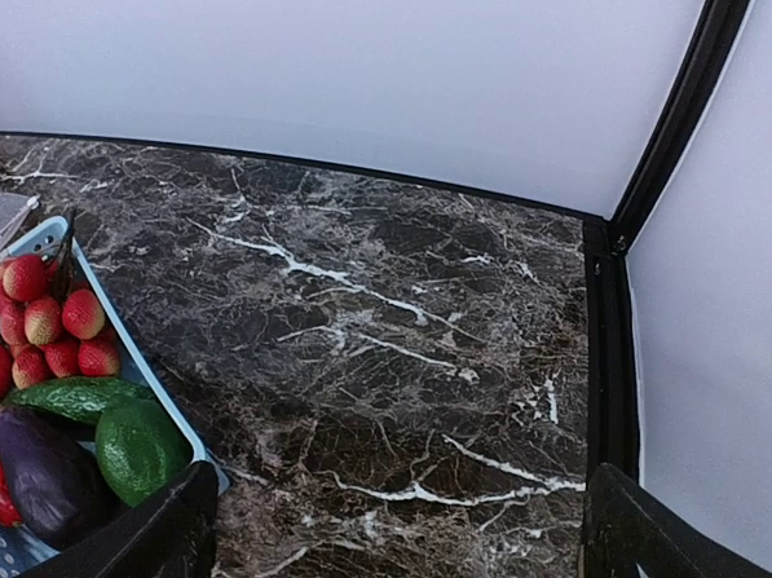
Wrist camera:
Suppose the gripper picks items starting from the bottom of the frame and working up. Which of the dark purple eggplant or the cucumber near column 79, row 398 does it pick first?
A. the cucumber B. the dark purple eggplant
B.
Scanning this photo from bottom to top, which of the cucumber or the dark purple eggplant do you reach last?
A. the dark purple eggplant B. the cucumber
B.
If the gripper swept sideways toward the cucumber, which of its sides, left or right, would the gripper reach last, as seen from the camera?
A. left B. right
A.
